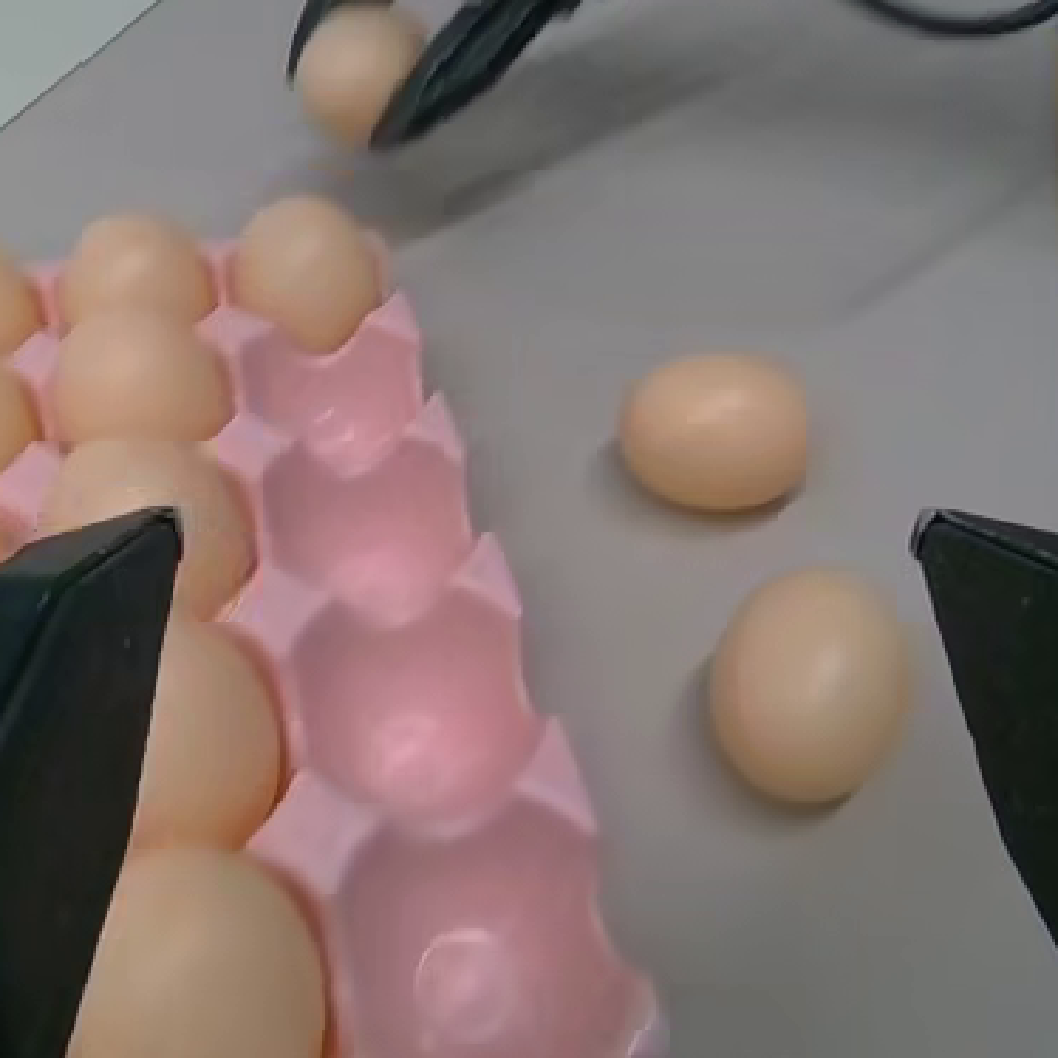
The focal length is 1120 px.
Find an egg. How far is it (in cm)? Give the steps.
Position in the image: (813, 657)
Edge pixels: (809, 572), (809, 804)
Span in the image = 804 − 572 = 232 px
Real span ≈ 4.4 cm
Depth = focal length × real span ÷ span in the image = 1120 × 4.4 ÷ 232 = 21.2 cm
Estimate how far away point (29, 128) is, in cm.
41.3
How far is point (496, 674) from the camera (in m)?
0.216
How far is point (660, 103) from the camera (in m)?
0.423
